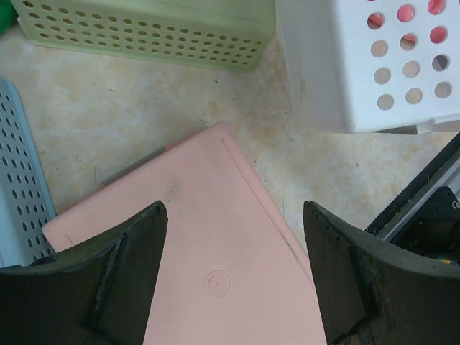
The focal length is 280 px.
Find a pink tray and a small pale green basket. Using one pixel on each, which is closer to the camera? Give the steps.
Pink tray: pixel (235, 283), depth ≈ 27.2 cm
Small pale green basket: pixel (216, 34), depth ≈ 31.3 cm
Depths: 27.2 < 31.3
Closer to the camera: pink tray
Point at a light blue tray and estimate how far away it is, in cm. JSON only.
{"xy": [26, 205], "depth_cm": 25.4}
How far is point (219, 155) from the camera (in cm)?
28.2
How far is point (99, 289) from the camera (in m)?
0.08
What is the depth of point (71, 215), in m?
0.24
